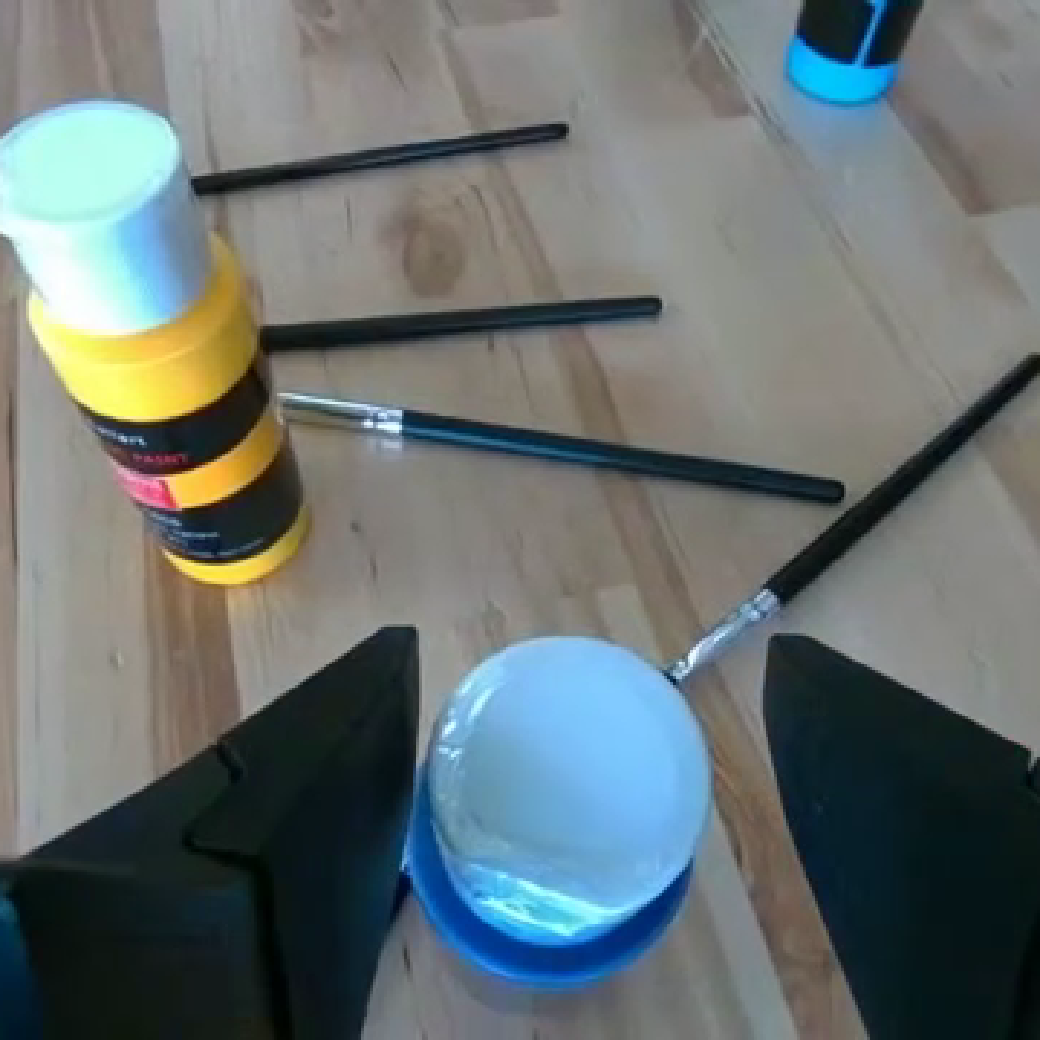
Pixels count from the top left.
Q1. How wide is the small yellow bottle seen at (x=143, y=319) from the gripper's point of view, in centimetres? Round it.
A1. 3 cm

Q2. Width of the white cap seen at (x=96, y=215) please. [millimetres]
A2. 24 mm

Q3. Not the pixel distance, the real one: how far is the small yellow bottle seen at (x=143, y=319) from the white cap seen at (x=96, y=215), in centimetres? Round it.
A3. 2 cm

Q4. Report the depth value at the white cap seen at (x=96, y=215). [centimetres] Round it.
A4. 12 cm

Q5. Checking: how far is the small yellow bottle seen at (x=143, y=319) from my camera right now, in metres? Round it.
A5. 0.14 m

